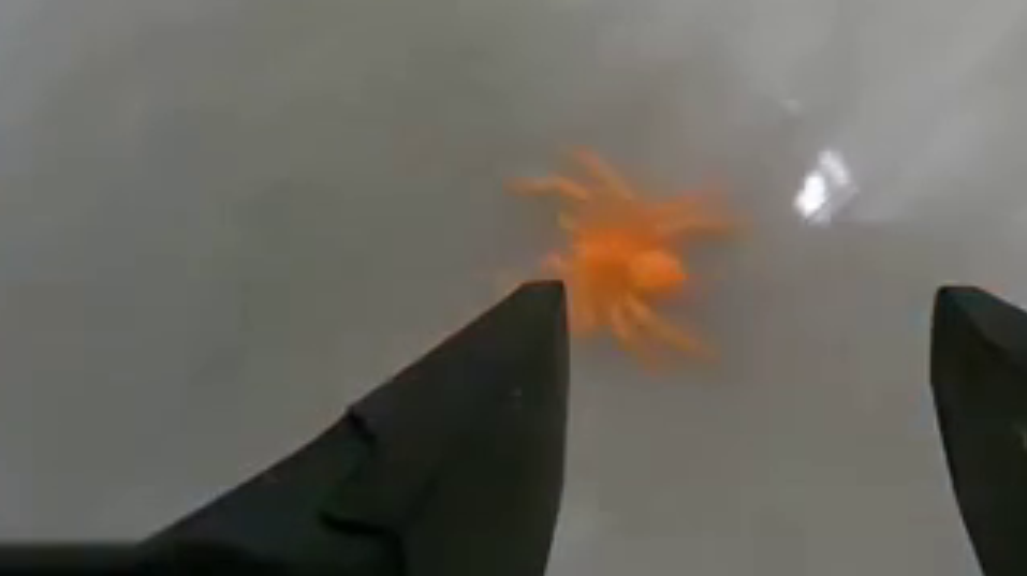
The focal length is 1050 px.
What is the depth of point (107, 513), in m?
0.141
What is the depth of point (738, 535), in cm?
14.9
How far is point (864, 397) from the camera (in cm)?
15.1
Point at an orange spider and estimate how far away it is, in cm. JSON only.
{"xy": [626, 252], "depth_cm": 14.7}
